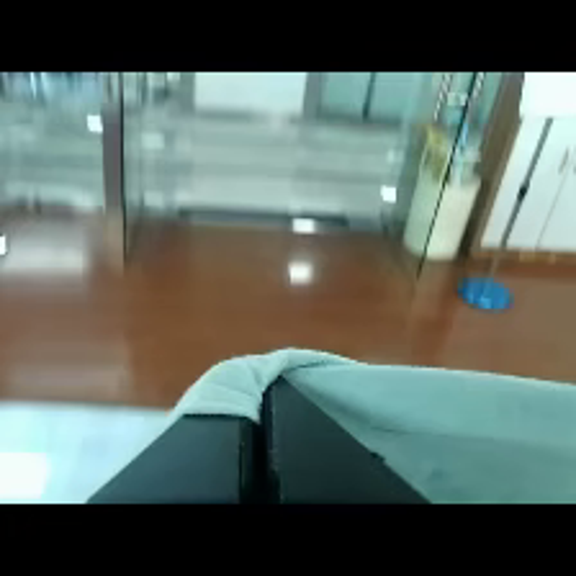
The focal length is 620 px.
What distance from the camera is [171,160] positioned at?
61.01 inches

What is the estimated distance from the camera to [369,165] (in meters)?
1.599

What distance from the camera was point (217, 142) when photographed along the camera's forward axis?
1.548 metres

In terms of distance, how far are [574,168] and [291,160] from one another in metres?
0.665

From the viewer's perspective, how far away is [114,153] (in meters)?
1.390

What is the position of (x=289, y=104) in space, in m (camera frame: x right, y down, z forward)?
(0.051, -0.479, 1.524)

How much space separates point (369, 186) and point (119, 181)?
2.098 feet

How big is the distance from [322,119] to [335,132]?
0.153 feet

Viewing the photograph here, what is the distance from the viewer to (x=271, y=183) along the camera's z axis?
160.7cm

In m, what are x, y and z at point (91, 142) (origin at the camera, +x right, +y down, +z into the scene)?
(-0.412, -0.362, 1.436)

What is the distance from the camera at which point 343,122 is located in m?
1.550

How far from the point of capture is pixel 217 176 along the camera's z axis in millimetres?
1586

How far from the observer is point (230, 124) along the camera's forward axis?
153.3 cm

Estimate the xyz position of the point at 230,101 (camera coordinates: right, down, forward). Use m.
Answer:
(-0.094, -0.480, 1.507)

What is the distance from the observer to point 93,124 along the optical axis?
1414mm

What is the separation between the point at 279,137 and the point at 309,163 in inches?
4.08
